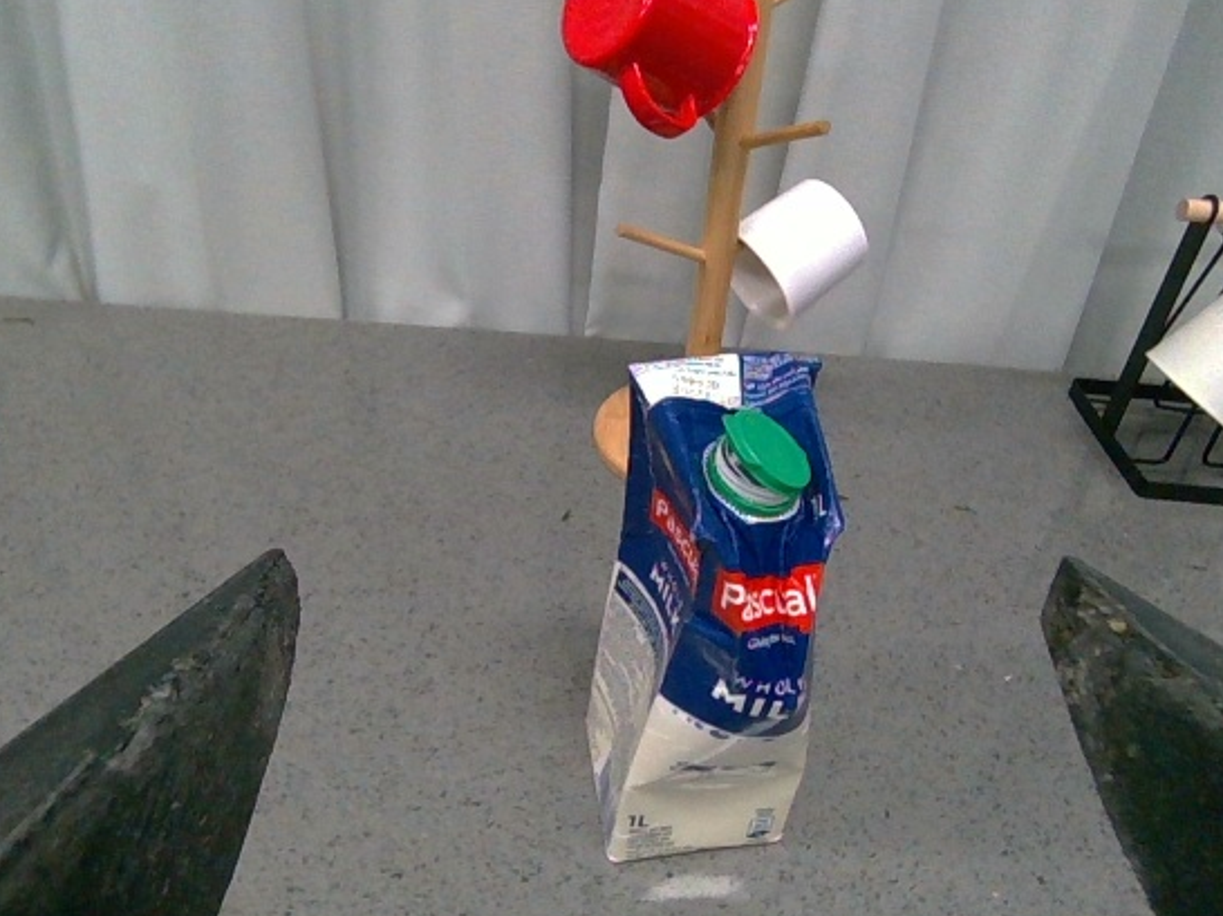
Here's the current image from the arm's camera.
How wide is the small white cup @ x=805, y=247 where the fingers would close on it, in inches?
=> roughly 3.3 in
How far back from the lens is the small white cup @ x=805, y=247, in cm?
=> roughly 51.6 cm
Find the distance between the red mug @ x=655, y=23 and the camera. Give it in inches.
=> roughly 15.6 in
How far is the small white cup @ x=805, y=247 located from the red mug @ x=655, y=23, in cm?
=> roughly 17.2 cm
